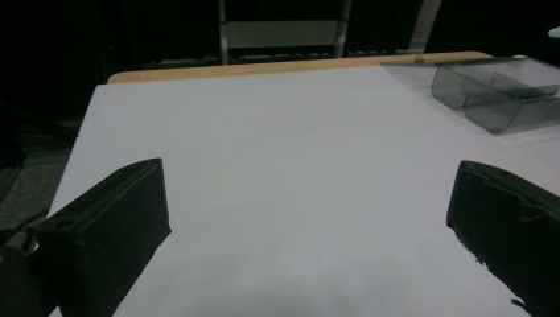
The z-distance from the camera to point (163, 159) is 10.4 in.
The z-distance from the camera to point (194, 225) is 8.2 in.
The z-distance from the camera to point (245, 68) is 19.8 in.
The z-distance from the camera to point (423, 161) is 11.3 in.
The z-distance from the camera to point (423, 23) is 90.1 in.
The z-distance from the camera to point (523, 116) is 12.6 in.
As the crow flies, point (523, 116) to point (308, 229) is 11.6 in.
